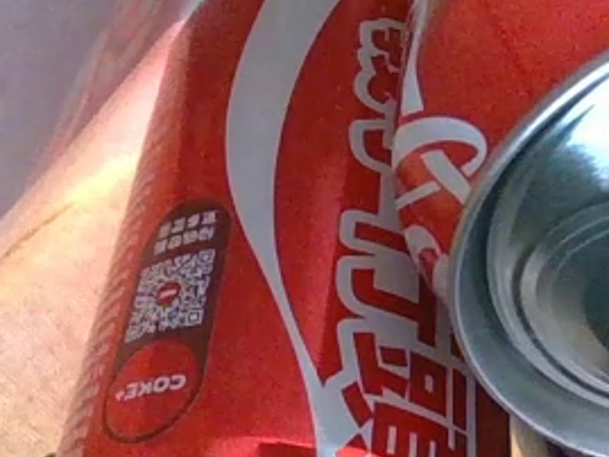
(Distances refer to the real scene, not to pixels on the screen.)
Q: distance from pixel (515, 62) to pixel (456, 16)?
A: 10 mm
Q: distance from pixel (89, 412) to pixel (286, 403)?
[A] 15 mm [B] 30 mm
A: [B] 30 mm
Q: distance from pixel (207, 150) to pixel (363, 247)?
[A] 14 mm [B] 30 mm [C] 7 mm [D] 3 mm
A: [B] 30 mm
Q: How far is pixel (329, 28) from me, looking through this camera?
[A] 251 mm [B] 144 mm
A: [B] 144 mm
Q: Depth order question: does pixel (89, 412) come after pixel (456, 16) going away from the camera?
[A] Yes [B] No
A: [A] Yes
